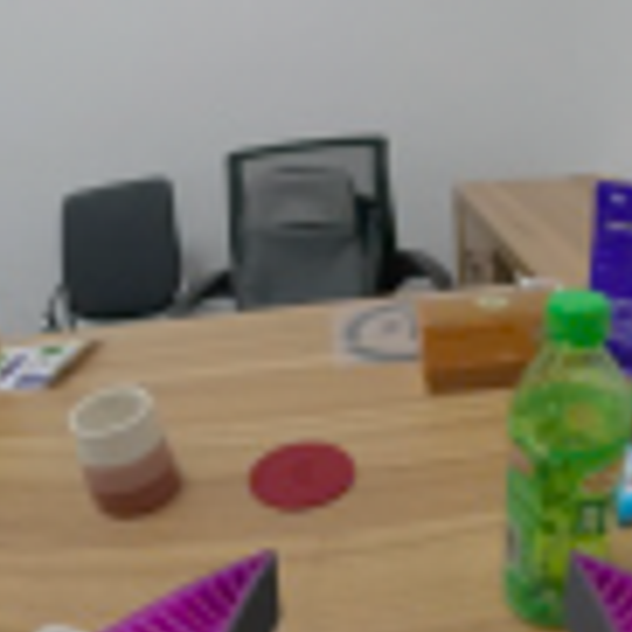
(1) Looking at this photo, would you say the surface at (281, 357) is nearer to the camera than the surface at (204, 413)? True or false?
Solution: false
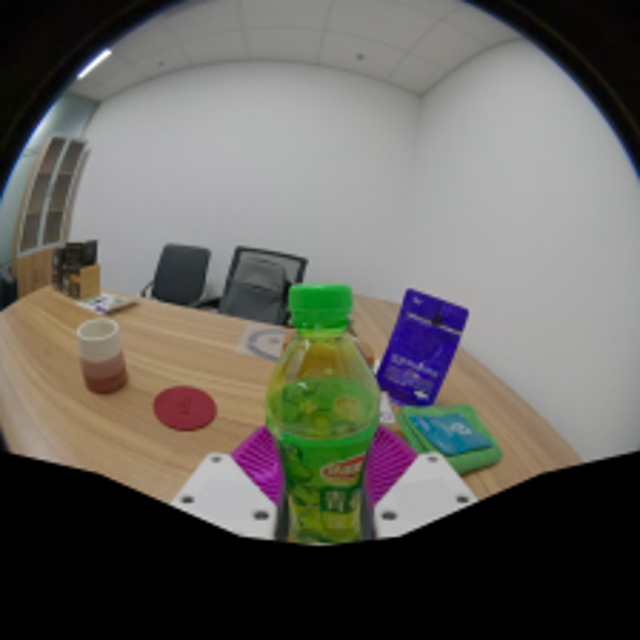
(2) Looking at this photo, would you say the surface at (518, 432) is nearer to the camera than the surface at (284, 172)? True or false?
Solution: true
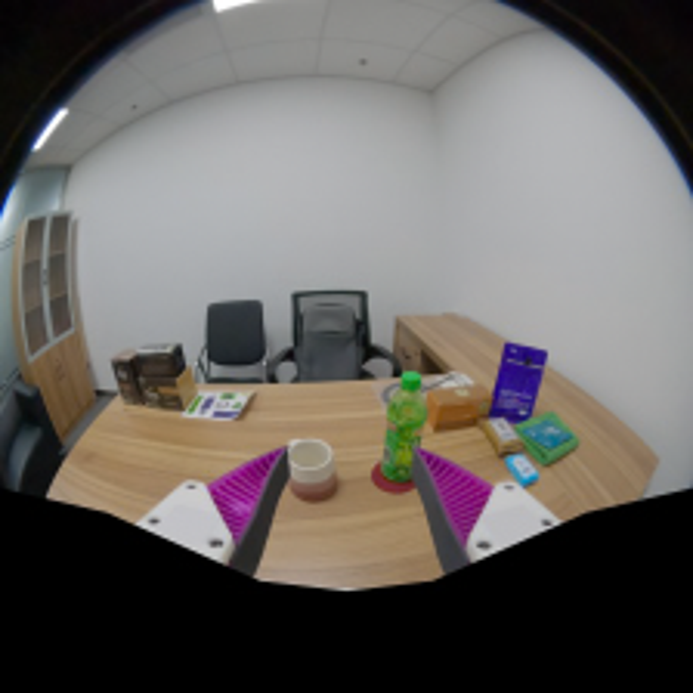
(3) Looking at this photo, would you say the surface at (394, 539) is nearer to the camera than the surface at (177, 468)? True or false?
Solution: true
